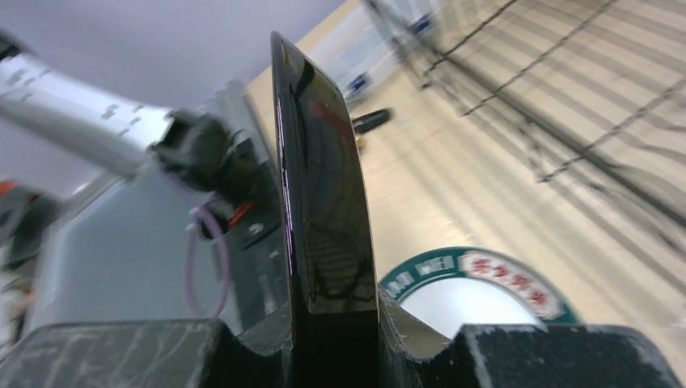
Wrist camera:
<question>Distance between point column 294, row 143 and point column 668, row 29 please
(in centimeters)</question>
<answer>44.0 cm.</answer>
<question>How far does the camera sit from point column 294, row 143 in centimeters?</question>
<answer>9.3 cm.</answer>
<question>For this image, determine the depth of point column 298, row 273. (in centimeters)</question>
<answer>8.1 cm.</answer>
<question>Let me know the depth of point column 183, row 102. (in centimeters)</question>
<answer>71.0 cm.</answer>
